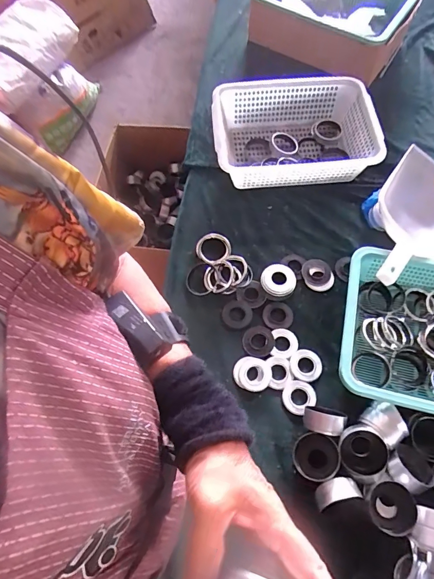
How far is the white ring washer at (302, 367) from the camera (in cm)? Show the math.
Opposite edges: (306, 349), (306, 382)
Physical size: about 6.1 cm
Size in pixels = 382 - 349 = 33 px
Focal length: about 390 px
Distance from the camera = focal length * physical size / size in pixels = 390 * 6.1 / 33 = 72.1 cm
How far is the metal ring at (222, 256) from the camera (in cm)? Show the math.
Opposite edges: (195, 249), (231, 249)
Physical size: about 7.6 cm
Size in pixels = 231 - 195 = 36 px
Distance from the camera = focal length * physical size / size in pixels = 390 * 7.6 / 36 = 82.3 cm
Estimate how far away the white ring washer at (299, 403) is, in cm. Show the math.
Opposite edges: (299, 380), (299, 416)
Physical size: about 6.4 cm
Size in pixels = 416 - 380 = 36 px
Distance from the camera = focal length * physical size / size in pixels = 390 * 6.4 / 36 = 69.3 cm
